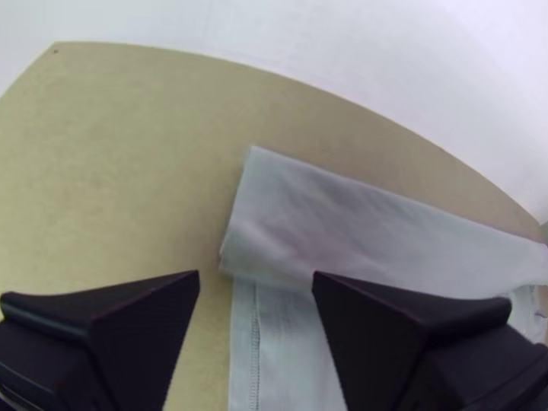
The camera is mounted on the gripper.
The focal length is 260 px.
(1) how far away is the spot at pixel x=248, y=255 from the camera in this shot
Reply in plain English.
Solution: 17.1 centimeters.
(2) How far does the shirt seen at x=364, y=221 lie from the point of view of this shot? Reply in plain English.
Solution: That's 21.6 centimeters.
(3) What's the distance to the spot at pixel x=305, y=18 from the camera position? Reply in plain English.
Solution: Depth: 23.0 centimeters.
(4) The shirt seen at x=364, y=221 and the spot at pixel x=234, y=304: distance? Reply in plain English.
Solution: I'd say 12.8 centimeters.
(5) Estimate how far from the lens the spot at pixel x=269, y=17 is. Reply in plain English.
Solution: Estimated at 23.1 centimeters.
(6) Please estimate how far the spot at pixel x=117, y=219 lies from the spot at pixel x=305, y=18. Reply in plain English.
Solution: approx 26.5 centimeters
